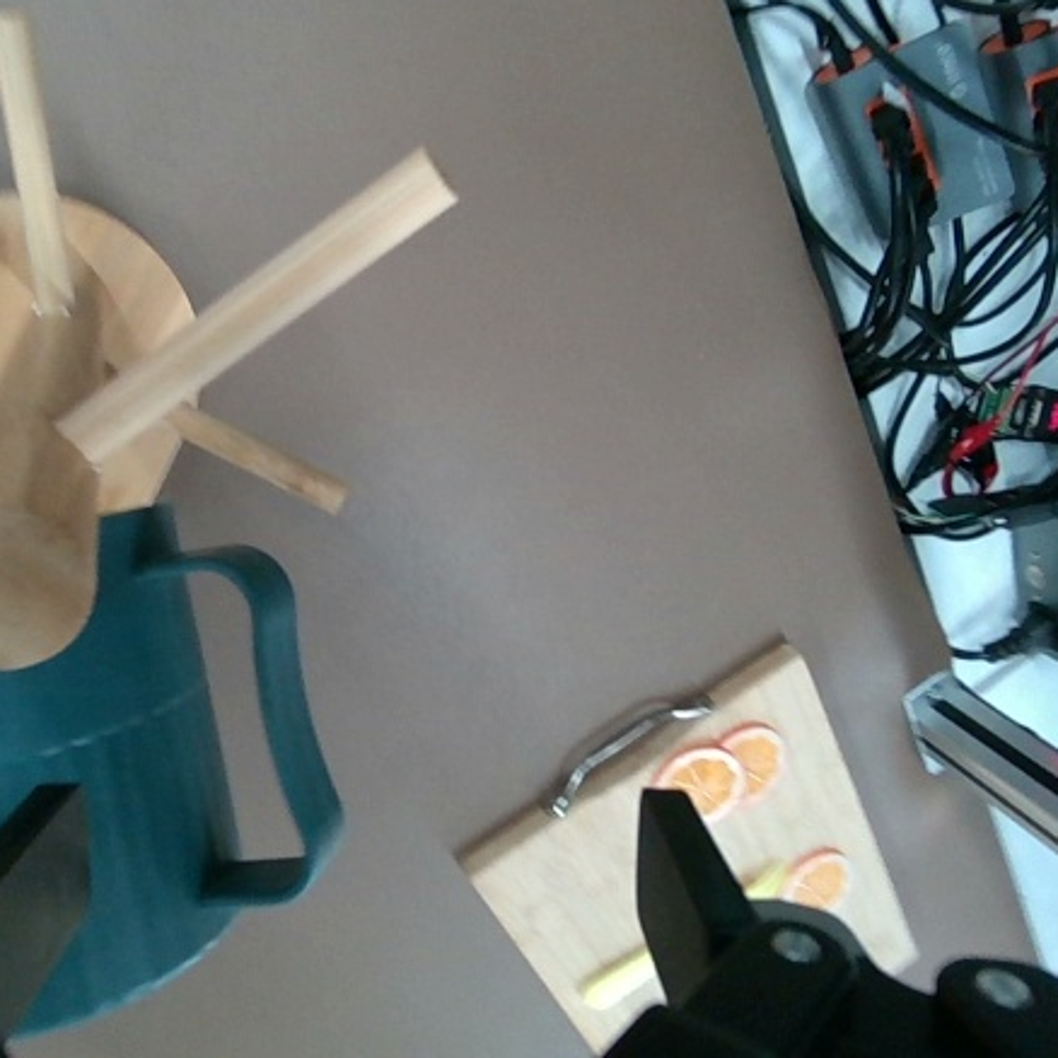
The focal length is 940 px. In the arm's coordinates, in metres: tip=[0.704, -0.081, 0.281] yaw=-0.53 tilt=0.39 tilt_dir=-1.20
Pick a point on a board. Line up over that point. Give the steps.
Board: at (554, 878)
Where the gripper would land: (325, 752)
Gap right in the image ~ 0.179 m
Gap up in the image ~ -0.289 m
Image right, in the arm's axes = (cos(yaw), sin(yaw)) = (cos(-0.53), sin(-0.53)) = (0.863, -0.506)
Image up, in the arm's axes = (-sin(yaw), cos(yaw)) = (0.506, 0.863)
Move = gap right * image right + gap up * image up = 0.179 * (0.863, -0.506) + (-0.289) * (0.506, 0.863) = (0.008, -0.340) m
New position = tip + move = (0.704, -0.081) + (0.008, -0.340) = (0.712, -0.421) m
Length of the move = sqrt(0.008**2 + (-0.340)**2) = 0.340 m
Lined up before moving (within 0.02 m)? 0.340 >= 0.02, so no
